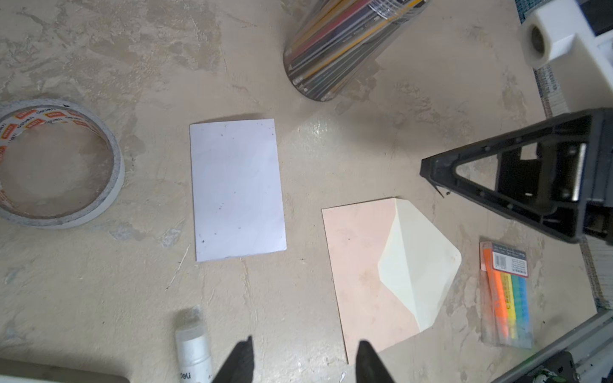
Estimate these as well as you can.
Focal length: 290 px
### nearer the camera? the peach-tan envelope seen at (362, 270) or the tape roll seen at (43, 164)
the tape roll

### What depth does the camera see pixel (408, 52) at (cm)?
45.4 cm

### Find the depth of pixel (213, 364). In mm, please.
251 mm

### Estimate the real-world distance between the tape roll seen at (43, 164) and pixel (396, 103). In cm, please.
40.3 cm

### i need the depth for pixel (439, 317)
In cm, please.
37.8 cm

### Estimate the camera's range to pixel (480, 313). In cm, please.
41.3 cm

